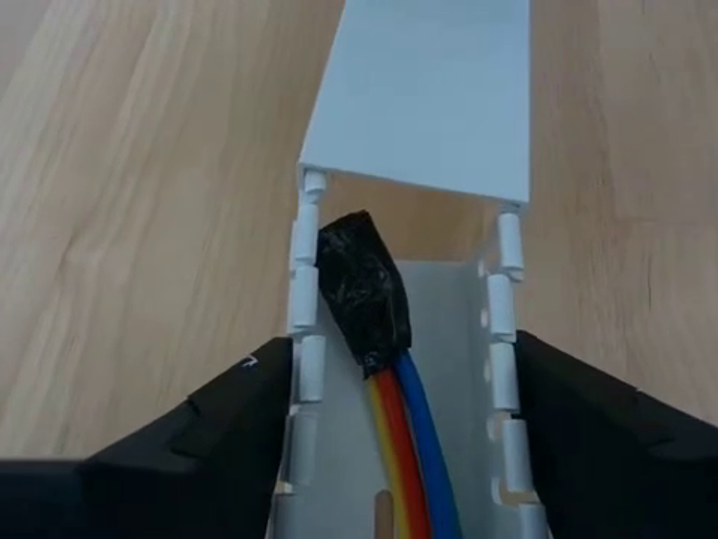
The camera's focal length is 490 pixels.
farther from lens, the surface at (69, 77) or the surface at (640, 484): The surface at (69, 77)
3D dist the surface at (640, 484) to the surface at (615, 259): 0.105 m
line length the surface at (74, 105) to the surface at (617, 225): 0.192 m
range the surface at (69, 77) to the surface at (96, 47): 0.016 m
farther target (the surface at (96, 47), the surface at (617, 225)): The surface at (96, 47)
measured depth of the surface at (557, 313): 0.145 m
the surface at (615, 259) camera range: 0.152 m
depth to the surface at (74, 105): 0.171 m
